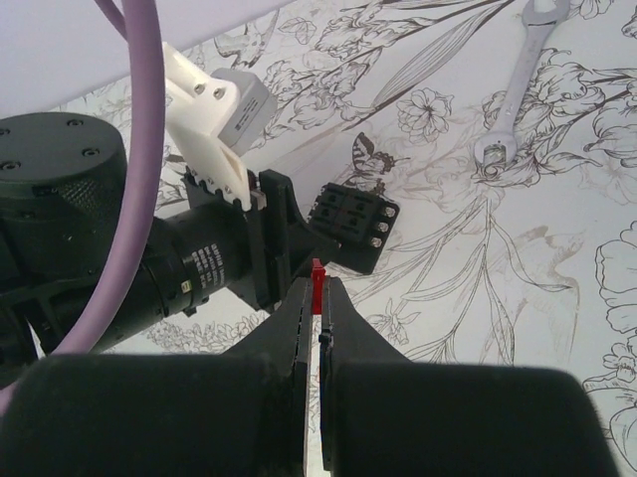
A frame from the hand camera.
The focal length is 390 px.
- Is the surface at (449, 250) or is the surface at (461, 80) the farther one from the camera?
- the surface at (461, 80)
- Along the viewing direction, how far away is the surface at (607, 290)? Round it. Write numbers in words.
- twenty-seven centimetres
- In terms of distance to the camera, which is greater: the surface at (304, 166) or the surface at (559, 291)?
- the surface at (304, 166)
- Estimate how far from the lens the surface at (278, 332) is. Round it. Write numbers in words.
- nine centimetres
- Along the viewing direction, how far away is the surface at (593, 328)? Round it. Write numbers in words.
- twenty-six centimetres
